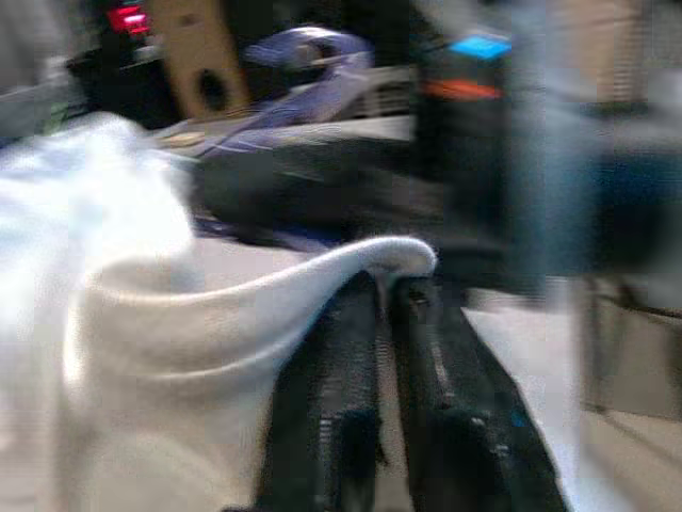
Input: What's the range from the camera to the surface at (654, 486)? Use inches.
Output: I'd say 32.6 in.
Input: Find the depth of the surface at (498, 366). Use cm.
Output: Roughly 6.6 cm from the viewpoint.
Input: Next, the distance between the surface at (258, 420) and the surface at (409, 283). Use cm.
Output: Approximately 3.5 cm.
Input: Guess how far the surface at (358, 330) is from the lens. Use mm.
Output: That's 71 mm.
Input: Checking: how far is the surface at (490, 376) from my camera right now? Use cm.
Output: Roughly 6.4 cm.
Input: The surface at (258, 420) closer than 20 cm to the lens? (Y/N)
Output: Y
